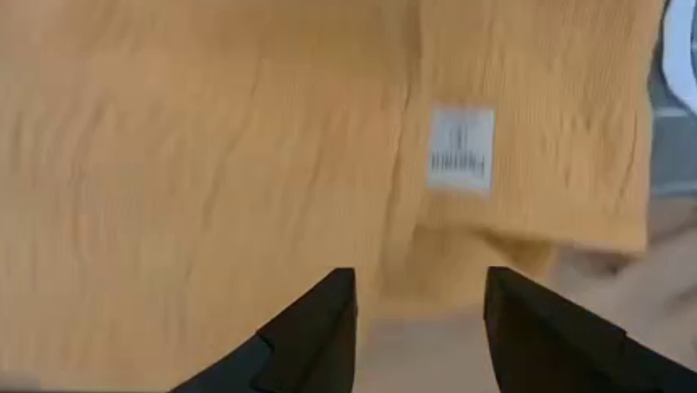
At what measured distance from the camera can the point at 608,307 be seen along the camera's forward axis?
0.901 ft

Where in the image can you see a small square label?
(460, 148)

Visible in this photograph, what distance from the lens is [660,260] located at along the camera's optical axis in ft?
0.965

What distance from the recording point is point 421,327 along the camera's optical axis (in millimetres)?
235

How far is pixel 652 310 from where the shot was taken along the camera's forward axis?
0.285 metres

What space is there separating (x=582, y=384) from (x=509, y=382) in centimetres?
2.6

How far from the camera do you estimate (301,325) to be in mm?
76

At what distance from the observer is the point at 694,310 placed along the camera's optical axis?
297 mm

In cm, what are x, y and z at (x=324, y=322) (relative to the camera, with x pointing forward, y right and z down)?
(7.8, -0.4, 1.9)

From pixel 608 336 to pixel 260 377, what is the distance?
47 millimetres

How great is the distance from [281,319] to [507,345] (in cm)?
3.8

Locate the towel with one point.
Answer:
(158, 114)

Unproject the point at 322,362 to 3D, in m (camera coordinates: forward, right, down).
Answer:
(0.070, -0.003, 0.022)

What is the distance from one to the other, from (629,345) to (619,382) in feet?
0.036

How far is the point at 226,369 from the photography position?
0.065m

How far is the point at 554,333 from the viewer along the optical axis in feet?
0.233
